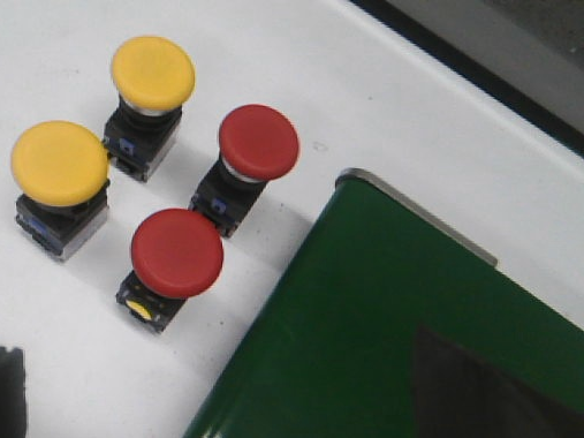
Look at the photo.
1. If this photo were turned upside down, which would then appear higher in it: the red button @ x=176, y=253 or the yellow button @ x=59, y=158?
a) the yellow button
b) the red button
b
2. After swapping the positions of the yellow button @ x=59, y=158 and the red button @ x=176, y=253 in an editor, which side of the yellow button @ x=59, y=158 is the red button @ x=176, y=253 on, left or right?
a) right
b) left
b
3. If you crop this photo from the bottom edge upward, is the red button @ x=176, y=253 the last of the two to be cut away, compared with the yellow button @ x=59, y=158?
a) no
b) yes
a
